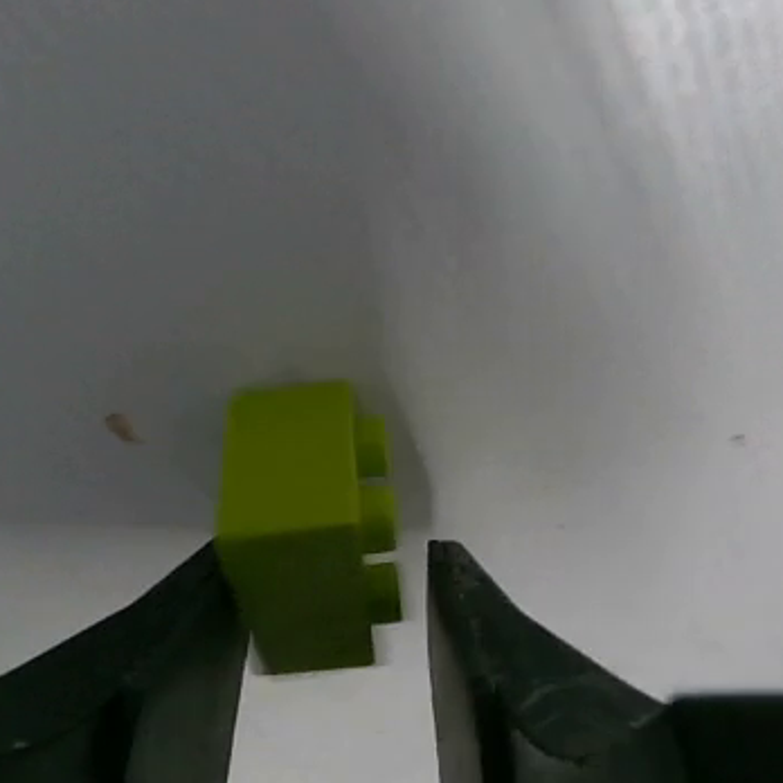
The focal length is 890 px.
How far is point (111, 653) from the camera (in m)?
0.09
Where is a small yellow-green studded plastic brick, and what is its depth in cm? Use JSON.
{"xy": [307, 505], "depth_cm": 12.0}
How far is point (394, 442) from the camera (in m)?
0.15
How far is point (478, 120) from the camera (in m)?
0.11
